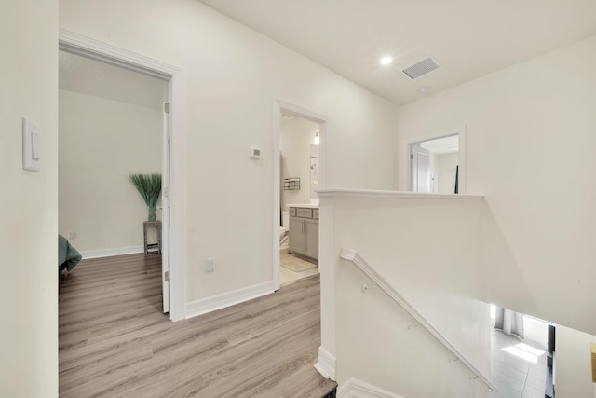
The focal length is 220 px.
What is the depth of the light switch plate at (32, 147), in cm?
60.7
